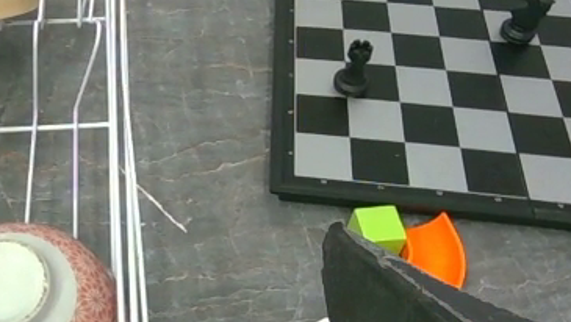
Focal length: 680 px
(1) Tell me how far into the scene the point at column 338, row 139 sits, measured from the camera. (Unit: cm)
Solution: approximately 46.1 cm
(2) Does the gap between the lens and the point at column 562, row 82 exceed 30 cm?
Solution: yes
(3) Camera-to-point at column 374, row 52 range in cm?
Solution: approximately 51.8 cm
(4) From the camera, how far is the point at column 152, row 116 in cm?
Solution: approximately 47.8 cm
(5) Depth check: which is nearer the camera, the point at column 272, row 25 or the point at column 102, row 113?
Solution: the point at column 102, row 113
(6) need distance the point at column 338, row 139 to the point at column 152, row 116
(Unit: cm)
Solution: approximately 13.0 cm
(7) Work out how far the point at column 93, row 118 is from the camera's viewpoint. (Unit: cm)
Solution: approximately 46.7 cm
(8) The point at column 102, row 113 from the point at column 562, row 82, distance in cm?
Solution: approximately 32.4 cm
